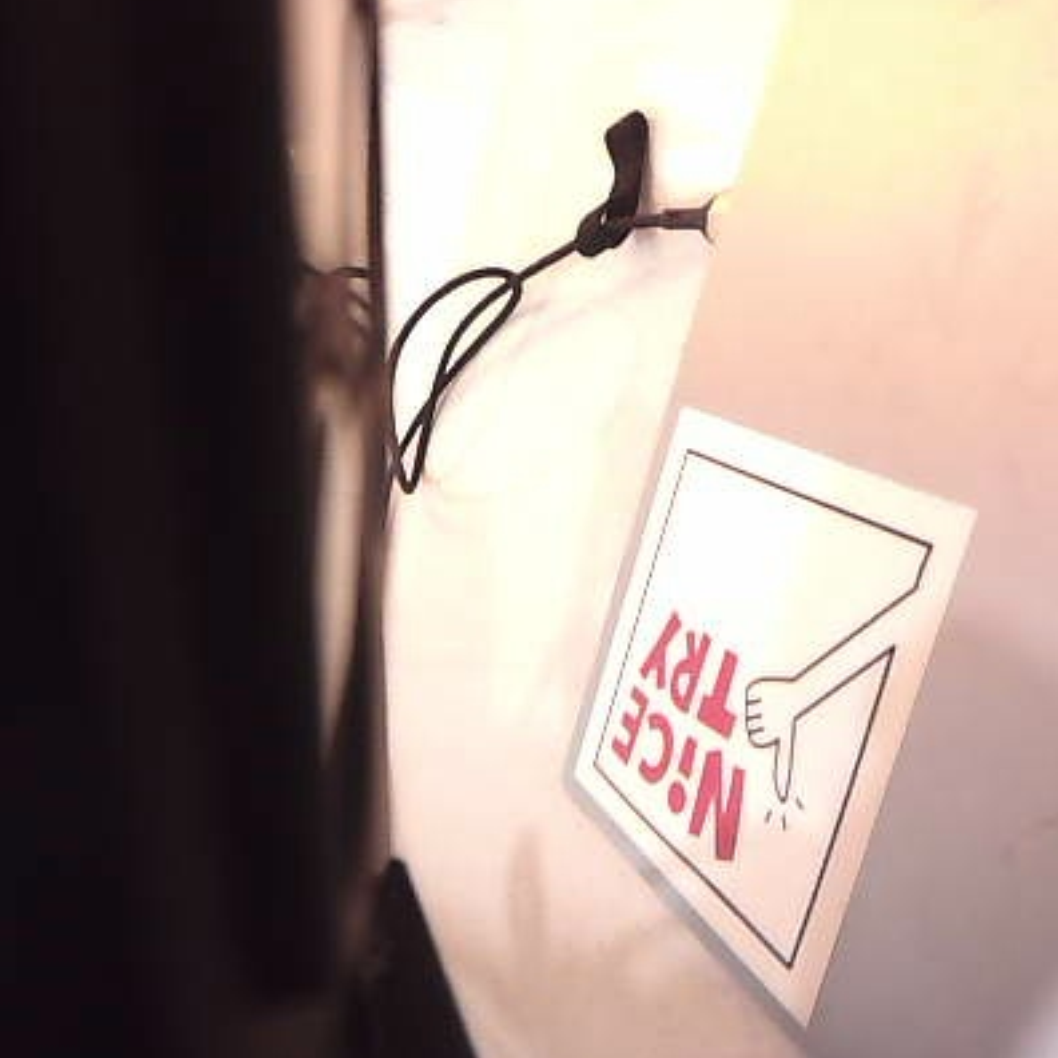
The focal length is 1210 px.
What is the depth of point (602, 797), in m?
0.28
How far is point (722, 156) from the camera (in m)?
0.32
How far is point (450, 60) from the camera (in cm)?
54.6
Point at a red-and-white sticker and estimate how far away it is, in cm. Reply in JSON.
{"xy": [786, 589], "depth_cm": 23.0}
